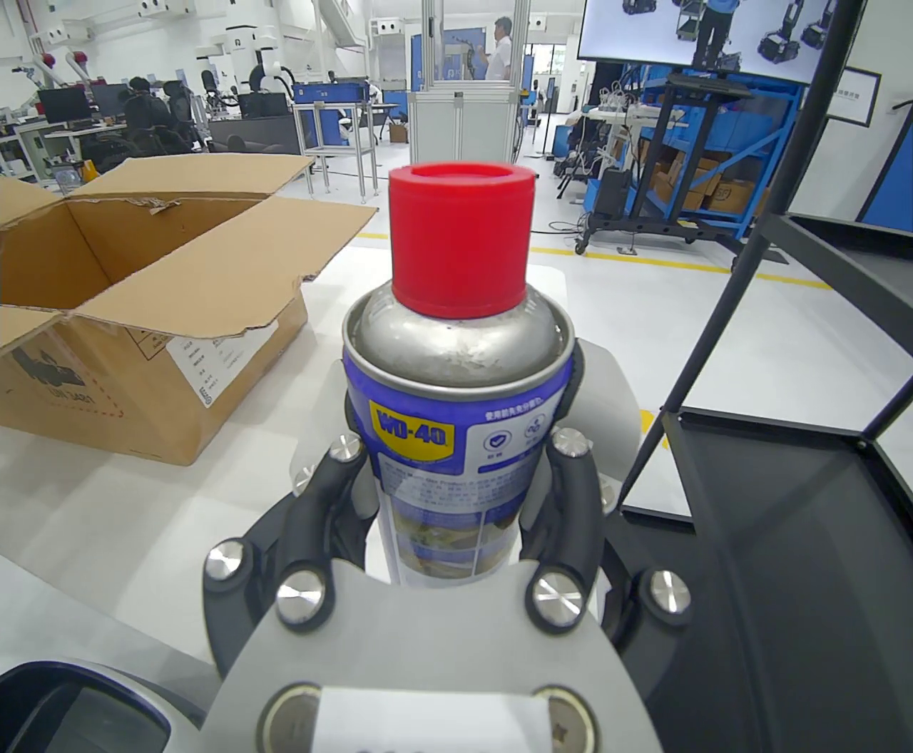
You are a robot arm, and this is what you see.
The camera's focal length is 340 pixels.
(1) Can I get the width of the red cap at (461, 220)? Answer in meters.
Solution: 0.030 metres
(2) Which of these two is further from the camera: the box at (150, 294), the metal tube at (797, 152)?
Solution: the metal tube
